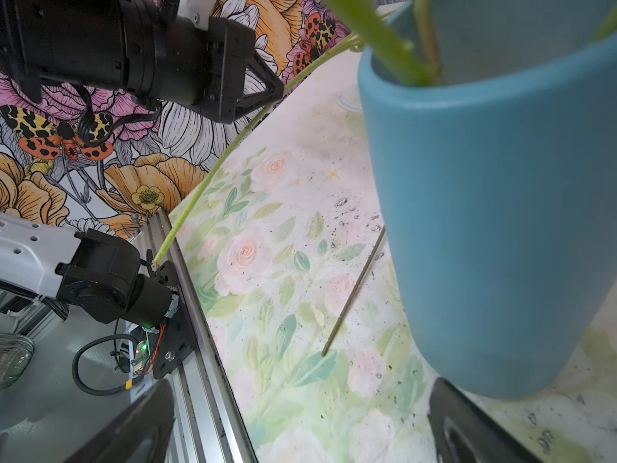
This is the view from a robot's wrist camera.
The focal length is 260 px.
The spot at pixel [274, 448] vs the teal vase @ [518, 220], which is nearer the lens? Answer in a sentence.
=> Looking at the spot at pixel [274, 448] and the teal vase @ [518, 220], the camera sits closer to the teal vase @ [518, 220].
